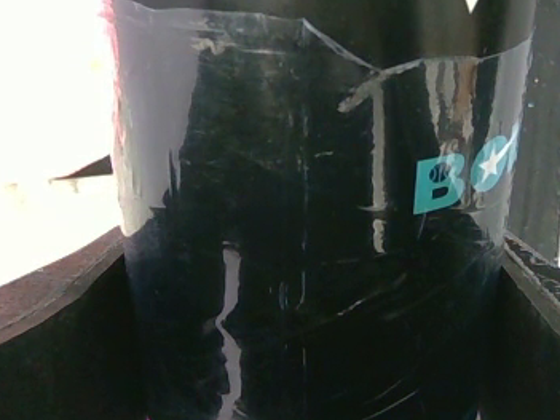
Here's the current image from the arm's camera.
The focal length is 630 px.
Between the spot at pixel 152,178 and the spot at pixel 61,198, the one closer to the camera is the spot at pixel 152,178.
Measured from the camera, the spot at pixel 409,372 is 9 cm away.
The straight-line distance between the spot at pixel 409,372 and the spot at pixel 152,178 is 5 cm.
